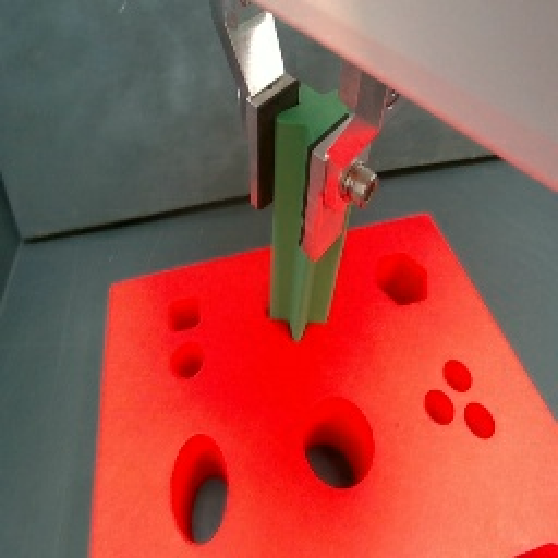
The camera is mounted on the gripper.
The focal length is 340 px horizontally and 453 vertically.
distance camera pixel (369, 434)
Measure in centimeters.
17.7

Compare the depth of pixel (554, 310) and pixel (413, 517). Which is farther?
pixel (554, 310)

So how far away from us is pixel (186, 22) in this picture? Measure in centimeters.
30.8

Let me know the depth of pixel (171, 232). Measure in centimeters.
32.1

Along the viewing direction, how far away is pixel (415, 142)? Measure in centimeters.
35.3

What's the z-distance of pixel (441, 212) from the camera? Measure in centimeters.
33.2

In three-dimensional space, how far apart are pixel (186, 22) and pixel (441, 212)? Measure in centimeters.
27.5

